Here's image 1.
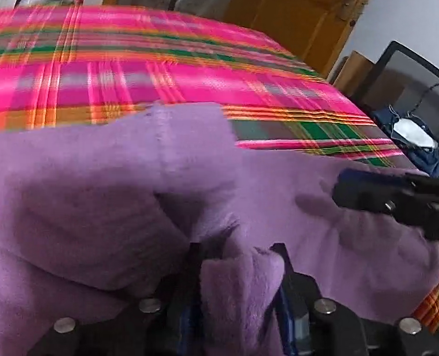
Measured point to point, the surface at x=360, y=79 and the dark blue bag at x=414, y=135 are 45.5 cm apart.
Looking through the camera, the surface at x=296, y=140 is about 31.3 cm away.
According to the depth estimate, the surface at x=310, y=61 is 104.0 cm from the camera.
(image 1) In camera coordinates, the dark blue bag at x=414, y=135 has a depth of 74.2 cm.
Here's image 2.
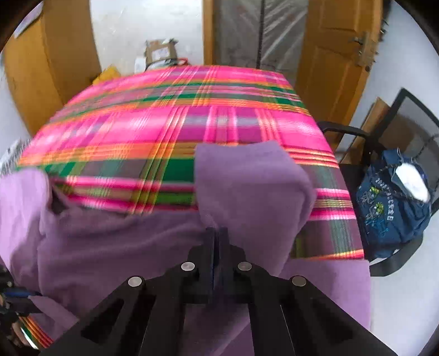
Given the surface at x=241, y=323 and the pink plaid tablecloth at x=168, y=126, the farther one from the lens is the pink plaid tablecloth at x=168, y=126.
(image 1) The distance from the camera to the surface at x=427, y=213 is 12.3 cm.
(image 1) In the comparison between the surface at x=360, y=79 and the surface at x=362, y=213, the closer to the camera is the surface at x=362, y=213.
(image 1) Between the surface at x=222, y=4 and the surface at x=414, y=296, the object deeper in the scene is the surface at x=222, y=4.
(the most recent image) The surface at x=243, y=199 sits 14.8 cm from the camera.
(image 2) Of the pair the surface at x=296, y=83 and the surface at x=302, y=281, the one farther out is the surface at x=296, y=83.
